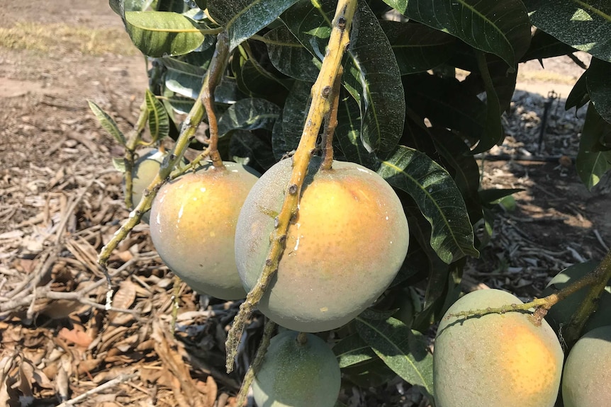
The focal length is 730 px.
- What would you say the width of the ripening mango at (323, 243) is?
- Around 99 millimeters, I'd say.
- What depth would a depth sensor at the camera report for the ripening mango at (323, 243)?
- The ripening mango at (323, 243) sits about 395 millimeters away.
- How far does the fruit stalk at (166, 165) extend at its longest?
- Looks like 201 millimeters.
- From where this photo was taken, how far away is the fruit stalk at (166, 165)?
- The fruit stalk at (166, 165) sits about 499 millimeters away.
